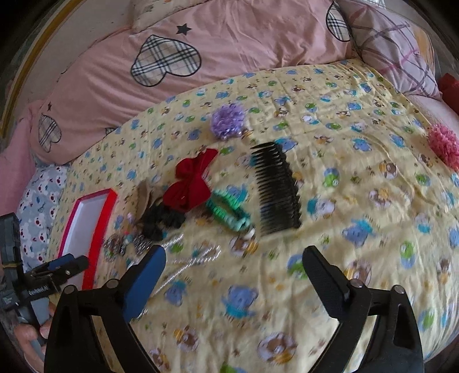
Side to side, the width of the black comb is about 5 centimeters.
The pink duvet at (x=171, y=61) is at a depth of 37 centimeters.
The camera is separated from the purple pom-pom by 29 centimeters.
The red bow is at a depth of 24 centimeters.
